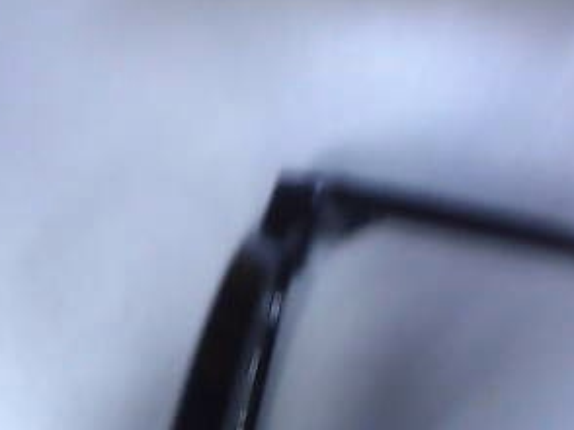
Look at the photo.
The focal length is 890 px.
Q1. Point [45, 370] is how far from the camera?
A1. 4.8 in

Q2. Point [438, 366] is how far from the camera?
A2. 4.5 in

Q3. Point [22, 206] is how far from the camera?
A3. 4.7 in

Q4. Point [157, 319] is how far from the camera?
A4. 4.7 in

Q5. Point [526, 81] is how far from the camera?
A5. 4.4 in

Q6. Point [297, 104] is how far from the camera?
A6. 4.5 in

